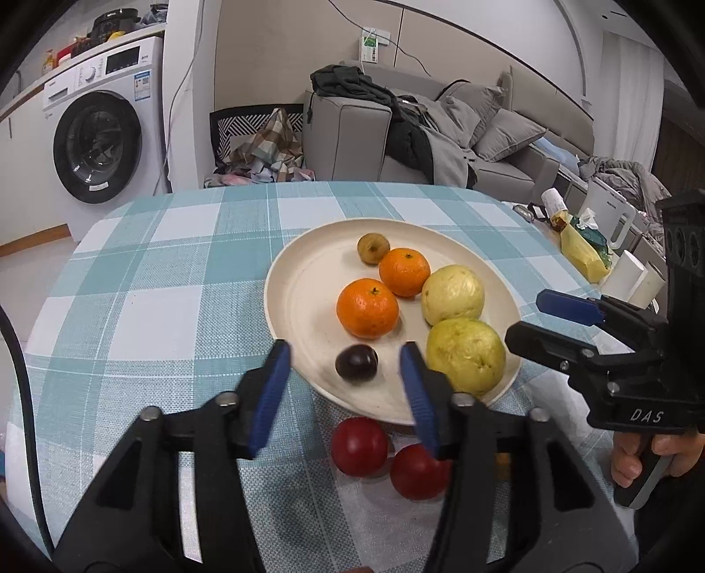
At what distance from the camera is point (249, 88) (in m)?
1.081

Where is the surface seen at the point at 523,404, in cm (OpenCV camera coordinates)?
(13.0, 9.3, 15.0)

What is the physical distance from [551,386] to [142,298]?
346 millimetres

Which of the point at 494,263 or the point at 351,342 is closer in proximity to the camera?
the point at 351,342

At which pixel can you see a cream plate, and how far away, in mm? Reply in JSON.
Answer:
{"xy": [304, 282], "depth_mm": 210}

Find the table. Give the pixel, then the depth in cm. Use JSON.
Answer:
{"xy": [176, 273], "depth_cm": 20.7}

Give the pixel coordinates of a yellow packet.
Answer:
(582, 254)

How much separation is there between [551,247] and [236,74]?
147.2 cm

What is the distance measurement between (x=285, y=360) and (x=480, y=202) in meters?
0.439

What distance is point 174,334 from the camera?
6.41 inches

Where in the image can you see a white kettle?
[608, 221]

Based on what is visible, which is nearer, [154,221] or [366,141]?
[154,221]

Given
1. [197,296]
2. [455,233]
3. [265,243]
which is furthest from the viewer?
[455,233]

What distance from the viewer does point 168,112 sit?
0.677 metres

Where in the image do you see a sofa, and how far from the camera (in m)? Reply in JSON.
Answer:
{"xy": [350, 139], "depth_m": 0.792}

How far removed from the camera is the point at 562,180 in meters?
1.139

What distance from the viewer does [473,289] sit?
0.164 meters

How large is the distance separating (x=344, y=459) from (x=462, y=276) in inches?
5.21

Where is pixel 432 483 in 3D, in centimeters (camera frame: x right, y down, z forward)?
(4.0, 9.6, 9.4)

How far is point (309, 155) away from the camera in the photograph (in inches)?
45.98

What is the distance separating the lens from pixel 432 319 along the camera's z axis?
0.173 metres

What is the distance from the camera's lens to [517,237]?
34.3cm

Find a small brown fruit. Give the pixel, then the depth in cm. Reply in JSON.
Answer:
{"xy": [372, 248], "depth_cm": 22.8}
